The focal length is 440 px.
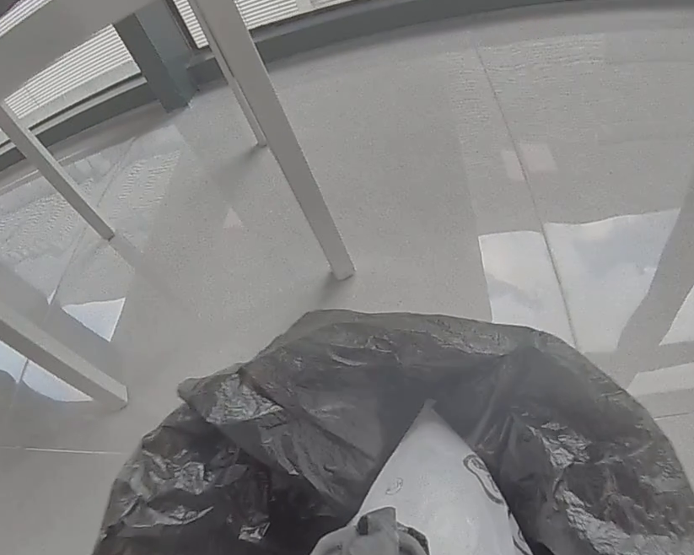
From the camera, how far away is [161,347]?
0.540 meters

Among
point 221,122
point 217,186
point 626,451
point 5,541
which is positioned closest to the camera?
point 626,451

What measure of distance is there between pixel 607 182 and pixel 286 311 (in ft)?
1.420

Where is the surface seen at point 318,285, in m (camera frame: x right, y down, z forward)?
(-0.035, 0.009, 0.527)

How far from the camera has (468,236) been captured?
50.6 cm

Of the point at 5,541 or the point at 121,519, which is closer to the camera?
the point at 121,519

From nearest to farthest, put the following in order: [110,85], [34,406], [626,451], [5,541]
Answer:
1. [626,451]
2. [5,541]
3. [34,406]
4. [110,85]

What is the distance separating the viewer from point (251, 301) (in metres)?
0.543

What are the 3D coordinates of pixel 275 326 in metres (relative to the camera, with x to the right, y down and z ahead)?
(-0.085, 0.058, 0.513)

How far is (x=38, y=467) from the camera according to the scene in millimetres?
484

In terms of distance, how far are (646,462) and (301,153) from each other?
1.158 ft

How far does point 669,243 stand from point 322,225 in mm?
387

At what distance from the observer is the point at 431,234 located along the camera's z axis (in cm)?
52.5

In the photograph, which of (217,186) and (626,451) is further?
(217,186)

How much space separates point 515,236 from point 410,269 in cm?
13.0

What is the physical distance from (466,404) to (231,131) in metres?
0.796

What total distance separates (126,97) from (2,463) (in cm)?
91.0

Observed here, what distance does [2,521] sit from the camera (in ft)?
1.469

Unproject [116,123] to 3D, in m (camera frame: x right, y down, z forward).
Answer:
(-0.613, -0.415, 1.063)

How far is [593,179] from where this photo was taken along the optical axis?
1.654 feet

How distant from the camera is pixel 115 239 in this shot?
0.726 meters

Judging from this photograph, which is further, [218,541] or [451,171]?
[451,171]

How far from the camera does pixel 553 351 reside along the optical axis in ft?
0.492
